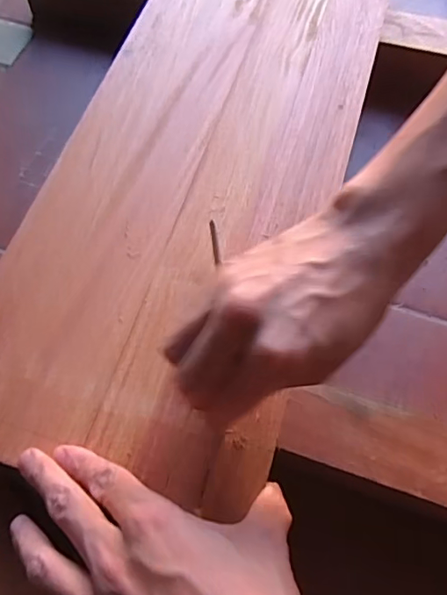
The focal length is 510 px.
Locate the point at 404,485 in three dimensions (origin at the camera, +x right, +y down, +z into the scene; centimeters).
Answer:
(12.0, 12.6, 35.0)

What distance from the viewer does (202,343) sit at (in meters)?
0.247

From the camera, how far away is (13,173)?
1.718 ft

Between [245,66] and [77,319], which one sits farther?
[245,66]

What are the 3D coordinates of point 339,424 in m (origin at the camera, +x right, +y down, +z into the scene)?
(0.080, 0.089, 0.365)

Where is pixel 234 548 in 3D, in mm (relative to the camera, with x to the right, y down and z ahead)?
(4, 112, 228)

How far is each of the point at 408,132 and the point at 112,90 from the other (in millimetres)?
268

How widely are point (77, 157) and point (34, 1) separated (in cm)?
34.3

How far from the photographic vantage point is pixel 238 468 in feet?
0.981

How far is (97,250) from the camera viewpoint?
35.9 cm

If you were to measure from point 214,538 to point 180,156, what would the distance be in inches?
11.11

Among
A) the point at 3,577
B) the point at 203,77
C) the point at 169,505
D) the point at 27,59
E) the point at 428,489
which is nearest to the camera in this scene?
the point at 169,505

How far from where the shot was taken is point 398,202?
0.257 metres

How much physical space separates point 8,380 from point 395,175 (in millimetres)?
253

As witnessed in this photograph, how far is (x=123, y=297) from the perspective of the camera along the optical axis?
344mm

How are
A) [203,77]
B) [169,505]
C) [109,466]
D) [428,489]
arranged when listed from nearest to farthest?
[169,505], [109,466], [428,489], [203,77]

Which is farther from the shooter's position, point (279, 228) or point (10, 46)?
point (10, 46)

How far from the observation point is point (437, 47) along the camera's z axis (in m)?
0.548

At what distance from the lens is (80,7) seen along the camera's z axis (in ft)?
1.976

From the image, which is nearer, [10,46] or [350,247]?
[350,247]

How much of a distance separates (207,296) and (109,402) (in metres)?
0.096

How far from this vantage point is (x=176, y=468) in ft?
0.973

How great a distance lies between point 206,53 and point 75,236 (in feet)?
0.717
